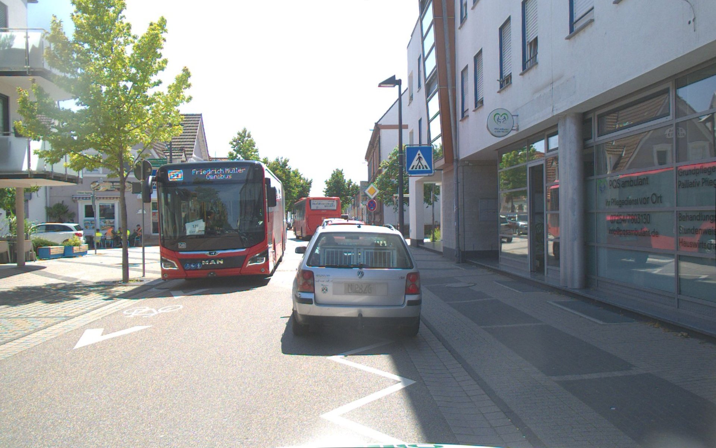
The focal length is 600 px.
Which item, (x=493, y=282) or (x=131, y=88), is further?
(x=131, y=88)

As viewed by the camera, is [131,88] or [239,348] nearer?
[239,348]

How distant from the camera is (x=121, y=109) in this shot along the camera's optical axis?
1610 centimetres

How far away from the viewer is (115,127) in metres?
14.6

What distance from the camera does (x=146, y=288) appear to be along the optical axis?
569 inches

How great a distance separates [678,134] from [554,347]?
11.0 ft

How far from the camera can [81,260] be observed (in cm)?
2421

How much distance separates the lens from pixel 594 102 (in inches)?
392

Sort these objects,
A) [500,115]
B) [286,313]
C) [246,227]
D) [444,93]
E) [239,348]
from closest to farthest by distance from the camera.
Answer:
[239,348] → [286,313] → [500,115] → [246,227] → [444,93]

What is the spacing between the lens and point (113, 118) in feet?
48.4

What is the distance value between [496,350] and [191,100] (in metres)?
11.9

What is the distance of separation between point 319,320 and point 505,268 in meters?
9.79

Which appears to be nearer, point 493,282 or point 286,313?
point 286,313

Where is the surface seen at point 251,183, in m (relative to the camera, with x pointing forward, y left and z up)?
(14.56, 2.72, 0.84)

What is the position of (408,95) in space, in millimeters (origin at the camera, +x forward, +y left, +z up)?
(32084, -2393, 6358)

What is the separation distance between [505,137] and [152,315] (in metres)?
8.79

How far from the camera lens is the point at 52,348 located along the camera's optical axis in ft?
24.8

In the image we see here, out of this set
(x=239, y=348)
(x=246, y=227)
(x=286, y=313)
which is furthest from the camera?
(x=246, y=227)

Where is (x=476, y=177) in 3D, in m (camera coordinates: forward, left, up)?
(19.42, -3.64, 1.32)

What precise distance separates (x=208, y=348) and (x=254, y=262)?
7076 millimetres

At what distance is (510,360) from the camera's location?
6589 millimetres

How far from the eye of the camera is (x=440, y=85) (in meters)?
19.6

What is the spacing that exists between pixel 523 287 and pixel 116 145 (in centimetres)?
1090
